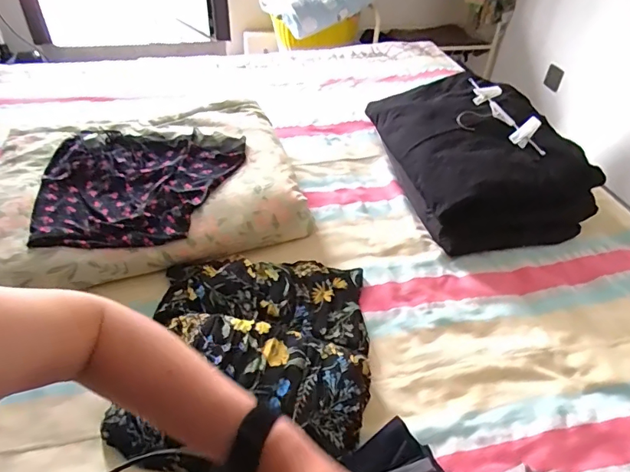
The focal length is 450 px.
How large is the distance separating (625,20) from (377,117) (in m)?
1.139

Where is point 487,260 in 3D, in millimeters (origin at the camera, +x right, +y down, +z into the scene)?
(318, 46, 838)

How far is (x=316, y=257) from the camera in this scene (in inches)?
32.77

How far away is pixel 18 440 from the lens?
0.591m

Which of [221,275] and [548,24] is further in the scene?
[548,24]

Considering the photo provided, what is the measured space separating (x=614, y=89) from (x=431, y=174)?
1.192 meters

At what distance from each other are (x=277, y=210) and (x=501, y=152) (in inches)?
17.52

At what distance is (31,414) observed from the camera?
62.8cm

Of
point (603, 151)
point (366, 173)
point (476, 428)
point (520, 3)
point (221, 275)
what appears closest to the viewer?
point (476, 428)

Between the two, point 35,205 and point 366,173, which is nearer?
point 35,205

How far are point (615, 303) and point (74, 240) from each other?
0.900 m

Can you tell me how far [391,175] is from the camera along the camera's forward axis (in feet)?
3.484

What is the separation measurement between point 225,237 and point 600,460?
2.044 ft

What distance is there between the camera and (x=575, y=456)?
0.567 meters

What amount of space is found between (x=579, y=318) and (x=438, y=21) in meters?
2.011

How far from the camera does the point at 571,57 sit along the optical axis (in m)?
1.862

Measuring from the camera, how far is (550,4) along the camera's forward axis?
1.958 m

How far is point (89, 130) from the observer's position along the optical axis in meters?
0.996

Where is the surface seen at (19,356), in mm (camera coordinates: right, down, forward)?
(-183, 75, 280)

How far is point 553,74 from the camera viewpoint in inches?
77.00

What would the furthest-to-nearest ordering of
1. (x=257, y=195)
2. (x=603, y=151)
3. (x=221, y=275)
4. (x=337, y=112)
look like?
(x=603, y=151)
(x=337, y=112)
(x=257, y=195)
(x=221, y=275)

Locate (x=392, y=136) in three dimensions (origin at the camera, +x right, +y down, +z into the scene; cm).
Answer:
(17.4, -22.6, 102.6)

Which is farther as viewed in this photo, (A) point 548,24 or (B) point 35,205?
(A) point 548,24
